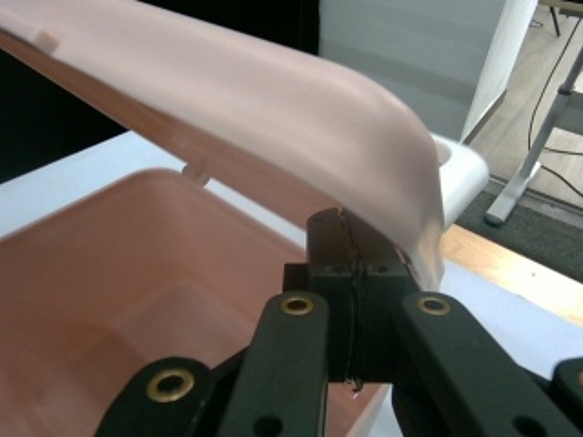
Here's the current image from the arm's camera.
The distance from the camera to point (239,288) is 316 millimetres.
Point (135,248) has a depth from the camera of 313 millimetres.
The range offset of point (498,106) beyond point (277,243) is 1771 millimetres.
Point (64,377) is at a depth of 299 millimetres.
